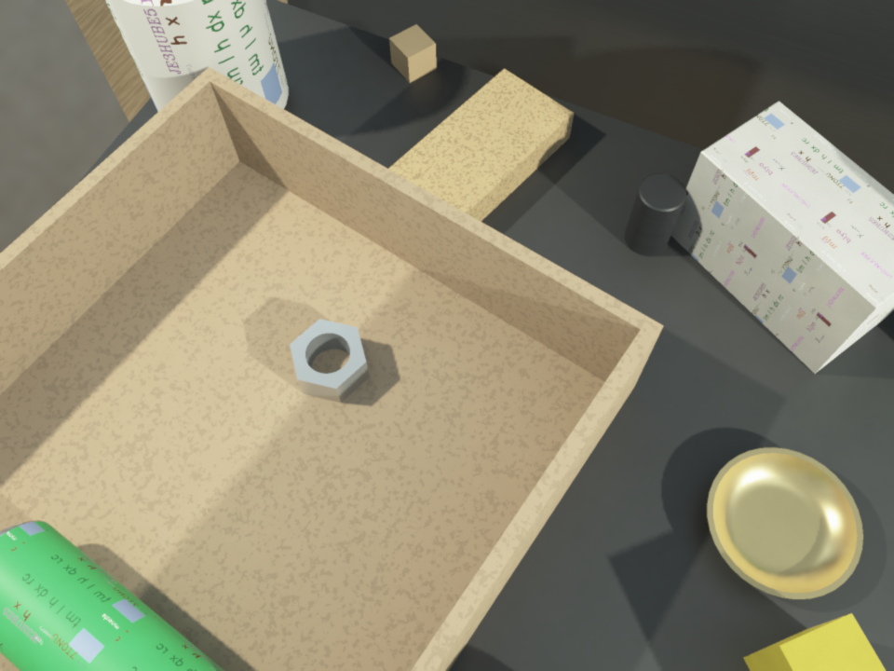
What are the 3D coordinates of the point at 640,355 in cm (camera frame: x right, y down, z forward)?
(9.2, 1.0, 38.9)

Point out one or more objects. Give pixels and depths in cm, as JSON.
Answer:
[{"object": "block", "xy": [413, 53], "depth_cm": 55.1}, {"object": "bowl", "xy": [785, 523], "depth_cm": 42.2}]

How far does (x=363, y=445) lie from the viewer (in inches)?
17.56

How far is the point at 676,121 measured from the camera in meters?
0.61

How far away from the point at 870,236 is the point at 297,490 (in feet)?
1.06

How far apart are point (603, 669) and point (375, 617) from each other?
0.375 feet

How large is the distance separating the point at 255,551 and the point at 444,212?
0.20 meters

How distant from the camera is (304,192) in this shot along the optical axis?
1.680 ft

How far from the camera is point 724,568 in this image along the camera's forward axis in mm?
416

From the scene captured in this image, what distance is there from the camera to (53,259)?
443 millimetres

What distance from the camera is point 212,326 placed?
0.48m

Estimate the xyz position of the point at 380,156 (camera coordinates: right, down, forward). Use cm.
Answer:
(-4.4, -11.9, 54.1)

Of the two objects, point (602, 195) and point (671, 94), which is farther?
point (671, 94)

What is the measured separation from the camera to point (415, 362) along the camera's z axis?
468 mm

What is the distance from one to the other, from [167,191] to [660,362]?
1.018 ft

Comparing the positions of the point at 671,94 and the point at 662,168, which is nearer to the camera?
the point at 662,168

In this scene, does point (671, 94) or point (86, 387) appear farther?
point (671, 94)

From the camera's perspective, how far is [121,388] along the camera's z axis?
1.521 ft
